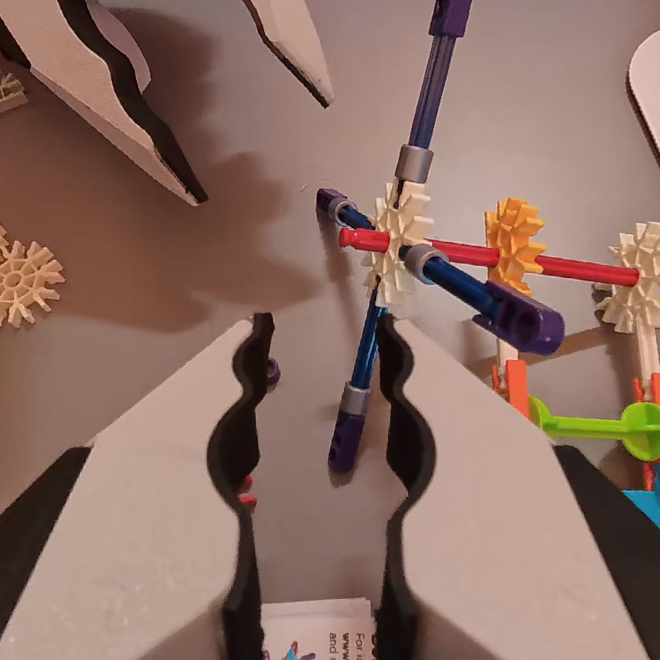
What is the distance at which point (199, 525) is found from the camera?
3.06 inches

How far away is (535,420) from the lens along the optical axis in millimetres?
181

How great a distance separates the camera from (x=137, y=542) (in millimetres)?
75

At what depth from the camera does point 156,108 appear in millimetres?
297

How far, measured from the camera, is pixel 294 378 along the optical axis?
235mm

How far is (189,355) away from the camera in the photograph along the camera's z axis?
0.797ft

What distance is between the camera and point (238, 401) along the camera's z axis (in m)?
0.102

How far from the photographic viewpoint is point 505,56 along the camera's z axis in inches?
11.41

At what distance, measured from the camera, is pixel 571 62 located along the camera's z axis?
0.285m
